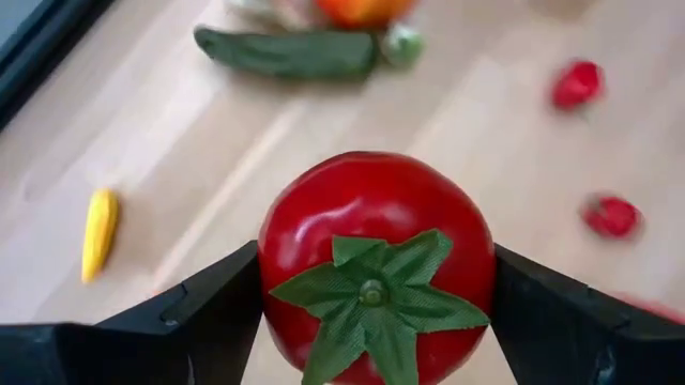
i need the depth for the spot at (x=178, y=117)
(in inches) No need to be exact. 10 inches
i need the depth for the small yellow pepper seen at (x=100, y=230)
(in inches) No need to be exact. 9 inches
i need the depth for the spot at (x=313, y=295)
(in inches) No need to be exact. 3 inches
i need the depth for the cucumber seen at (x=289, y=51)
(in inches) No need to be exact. 9 inches
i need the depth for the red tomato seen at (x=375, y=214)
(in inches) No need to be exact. 3 inches
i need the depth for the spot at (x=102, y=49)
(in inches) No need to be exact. 10 inches
